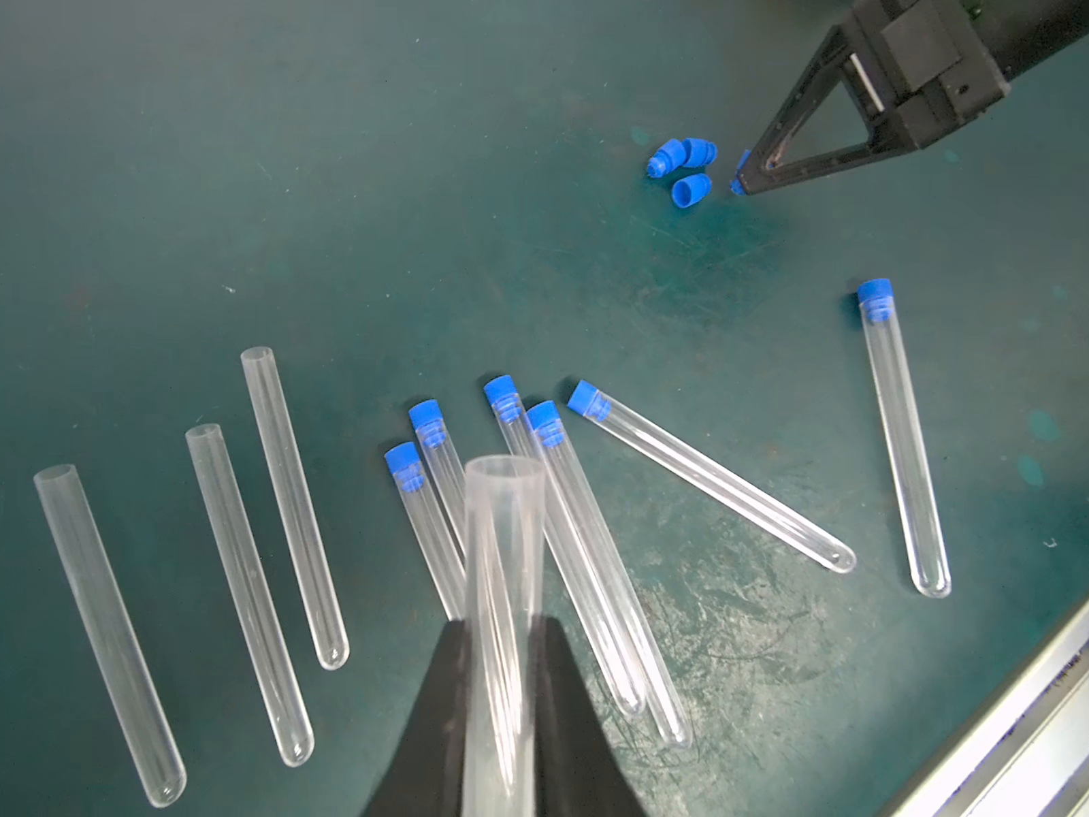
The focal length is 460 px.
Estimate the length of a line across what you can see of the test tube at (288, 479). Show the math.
True size ≈ 15.1 cm
Opposite edges: (254, 348), (337, 667)
Size in the image = √((337 - 254)² + (667 - 348)²) = 330 px
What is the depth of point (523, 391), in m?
0.241
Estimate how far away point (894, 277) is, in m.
0.271
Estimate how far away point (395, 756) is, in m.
0.060
